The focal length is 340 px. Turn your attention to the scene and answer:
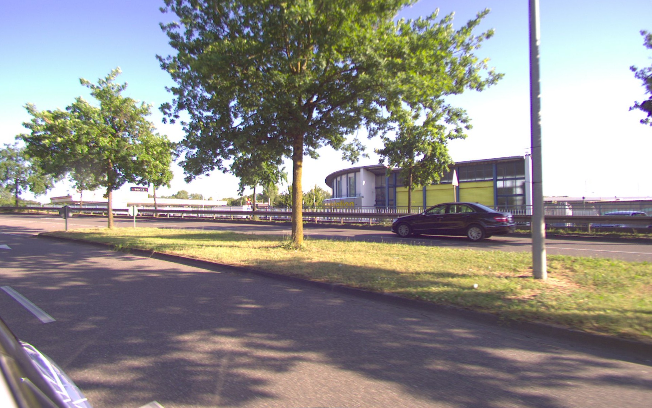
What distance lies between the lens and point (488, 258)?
7846 mm

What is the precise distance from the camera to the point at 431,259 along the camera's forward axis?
7866mm

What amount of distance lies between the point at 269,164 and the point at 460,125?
6.23 meters

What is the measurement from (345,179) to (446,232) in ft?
77.7

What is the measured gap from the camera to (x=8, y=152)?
42.1m

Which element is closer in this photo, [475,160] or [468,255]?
[468,255]

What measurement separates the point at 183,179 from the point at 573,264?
1067 centimetres

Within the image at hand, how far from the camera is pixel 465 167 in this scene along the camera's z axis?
30.6 m

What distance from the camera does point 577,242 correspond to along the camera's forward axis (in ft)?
38.8

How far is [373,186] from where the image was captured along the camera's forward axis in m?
35.8

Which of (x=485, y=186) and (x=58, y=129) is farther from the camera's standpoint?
(x=485, y=186)

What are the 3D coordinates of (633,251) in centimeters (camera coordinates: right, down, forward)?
(876, 133, 949)

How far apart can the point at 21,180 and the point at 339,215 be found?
46.5 m

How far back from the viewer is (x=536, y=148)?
597 cm

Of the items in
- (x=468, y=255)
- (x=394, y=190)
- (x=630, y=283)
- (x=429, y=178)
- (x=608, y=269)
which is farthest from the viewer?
(x=394, y=190)

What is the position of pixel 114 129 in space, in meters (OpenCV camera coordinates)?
(-10.38, -3.60, 17.06)

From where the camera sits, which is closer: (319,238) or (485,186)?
(319,238)

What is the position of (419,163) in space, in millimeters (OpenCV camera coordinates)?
(5471, -2120, 18723)

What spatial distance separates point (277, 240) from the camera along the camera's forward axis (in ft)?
39.4

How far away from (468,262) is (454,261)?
0.30 metres

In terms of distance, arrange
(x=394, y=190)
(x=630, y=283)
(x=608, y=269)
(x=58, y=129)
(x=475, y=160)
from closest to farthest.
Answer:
(x=630, y=283) < (x=608, y=269) < (x=58, y=129) < (x=475, y=160) < (x=394, y=190)

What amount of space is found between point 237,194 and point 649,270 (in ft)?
81.6

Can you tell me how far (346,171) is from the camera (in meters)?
36.6
